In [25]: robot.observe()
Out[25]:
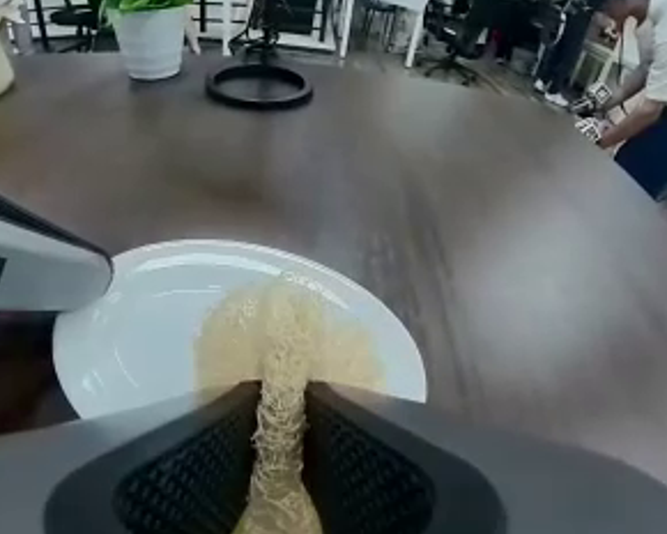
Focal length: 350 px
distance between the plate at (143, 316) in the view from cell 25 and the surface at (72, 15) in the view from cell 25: 349.6 centimeters
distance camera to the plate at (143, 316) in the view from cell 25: 16.1 centimeters
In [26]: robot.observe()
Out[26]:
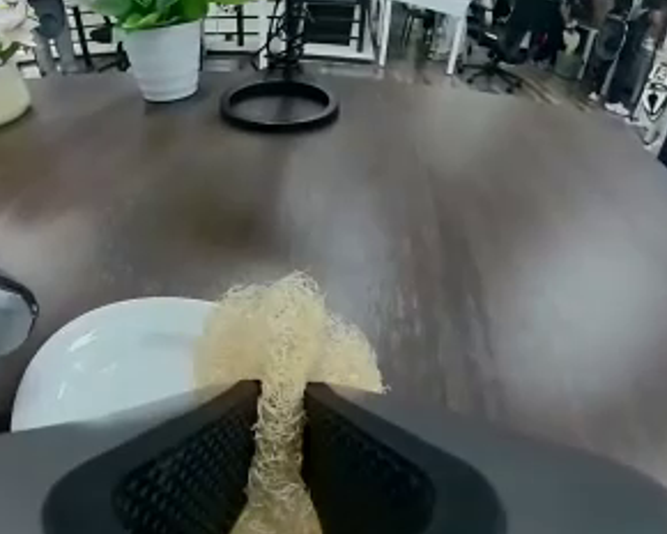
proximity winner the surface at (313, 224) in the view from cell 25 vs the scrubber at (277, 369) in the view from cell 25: the scrubber at (277, 369) in the view from cell 25
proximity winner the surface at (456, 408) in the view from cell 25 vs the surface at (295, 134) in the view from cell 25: the surface at (456, 408) in the view from cell 25
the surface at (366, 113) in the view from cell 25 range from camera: 38.9 centimeters
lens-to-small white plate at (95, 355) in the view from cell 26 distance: 14.0 centimeters
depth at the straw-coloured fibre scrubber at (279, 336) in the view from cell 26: 11.1 centimeters
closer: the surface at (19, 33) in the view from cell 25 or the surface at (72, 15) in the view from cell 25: the surface at (19, 33) in the view from cell 25
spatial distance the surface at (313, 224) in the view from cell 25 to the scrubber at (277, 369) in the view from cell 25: 14.7 centimeters
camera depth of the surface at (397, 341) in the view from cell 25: 16.9 centimeters
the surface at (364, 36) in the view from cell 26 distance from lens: 323.5 centimeters
